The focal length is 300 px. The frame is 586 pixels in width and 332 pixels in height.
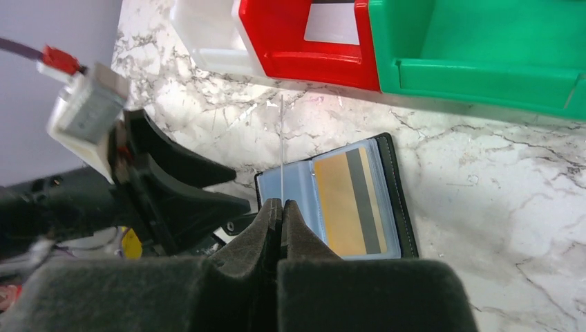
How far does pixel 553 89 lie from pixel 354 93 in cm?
14.3

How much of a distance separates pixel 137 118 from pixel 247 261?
0.744 ft

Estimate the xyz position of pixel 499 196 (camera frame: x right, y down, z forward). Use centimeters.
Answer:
(13.5, 1.9, 19.6)

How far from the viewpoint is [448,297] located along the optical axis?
31 mm

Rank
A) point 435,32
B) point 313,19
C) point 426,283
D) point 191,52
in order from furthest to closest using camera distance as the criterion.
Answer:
point 191,52
point 313,19
point 435,32
point 426,283

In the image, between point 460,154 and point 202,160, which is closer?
point 460,154

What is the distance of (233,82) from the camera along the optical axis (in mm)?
372

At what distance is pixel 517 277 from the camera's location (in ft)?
0.618

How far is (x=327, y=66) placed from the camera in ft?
0.767

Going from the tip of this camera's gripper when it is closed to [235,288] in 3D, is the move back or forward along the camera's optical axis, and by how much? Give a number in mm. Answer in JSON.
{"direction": "back", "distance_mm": 105}

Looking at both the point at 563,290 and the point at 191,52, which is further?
the point at 191,52

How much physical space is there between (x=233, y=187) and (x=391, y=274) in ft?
1.118

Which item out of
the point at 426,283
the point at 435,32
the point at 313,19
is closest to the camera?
the point at 426,283

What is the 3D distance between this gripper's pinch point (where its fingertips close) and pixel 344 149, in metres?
0.122

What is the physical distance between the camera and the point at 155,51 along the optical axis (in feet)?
1.643

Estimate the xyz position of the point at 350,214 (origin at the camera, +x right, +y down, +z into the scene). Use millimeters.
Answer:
(46, 39, 249)

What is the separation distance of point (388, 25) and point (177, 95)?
359mm

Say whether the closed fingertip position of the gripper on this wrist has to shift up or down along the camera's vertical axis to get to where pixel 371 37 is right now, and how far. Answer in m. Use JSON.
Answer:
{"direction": "up", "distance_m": 0.102}

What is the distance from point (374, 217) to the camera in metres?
0.236

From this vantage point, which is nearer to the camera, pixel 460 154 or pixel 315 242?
pixel 315 242

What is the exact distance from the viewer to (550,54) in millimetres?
179

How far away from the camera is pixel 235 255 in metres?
0.080

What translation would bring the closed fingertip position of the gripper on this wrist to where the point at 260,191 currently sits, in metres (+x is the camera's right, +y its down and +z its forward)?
(-0.031, 0.007, 0.167)

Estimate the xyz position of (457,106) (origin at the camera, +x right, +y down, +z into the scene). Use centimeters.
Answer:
(11.7, -4.4, 21.5)

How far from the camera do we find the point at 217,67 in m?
0.343

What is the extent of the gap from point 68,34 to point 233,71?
489 mm

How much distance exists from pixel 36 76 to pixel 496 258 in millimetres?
775
